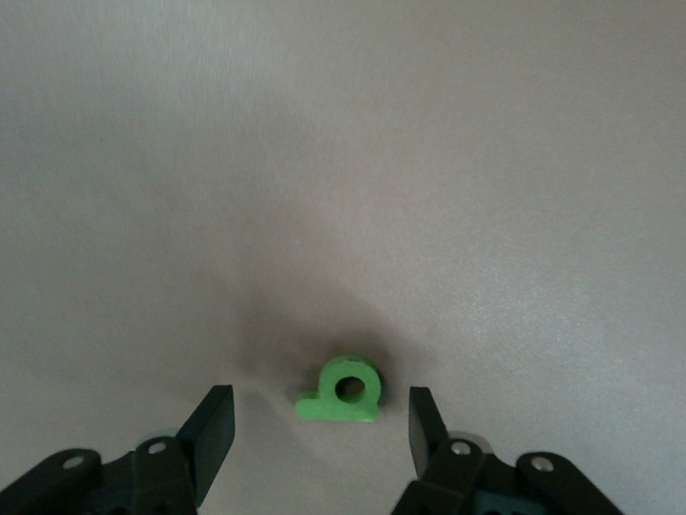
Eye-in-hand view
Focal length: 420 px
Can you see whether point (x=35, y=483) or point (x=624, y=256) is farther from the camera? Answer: Point (x=624, y=256)
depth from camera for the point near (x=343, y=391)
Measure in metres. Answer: 0.162 m
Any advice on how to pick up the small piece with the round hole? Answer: Center it between the jaws and close gently on its outer sides so it doesn't slip or get knocked away.
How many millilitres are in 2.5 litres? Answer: 2500 mL
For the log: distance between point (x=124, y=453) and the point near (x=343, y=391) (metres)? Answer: 0.091 m
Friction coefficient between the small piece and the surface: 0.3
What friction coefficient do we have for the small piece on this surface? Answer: The friction coefficient is 0.3.
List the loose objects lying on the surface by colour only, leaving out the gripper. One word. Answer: Green
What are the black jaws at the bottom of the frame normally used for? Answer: They're used to grasp and hold objects so the robot can move them.
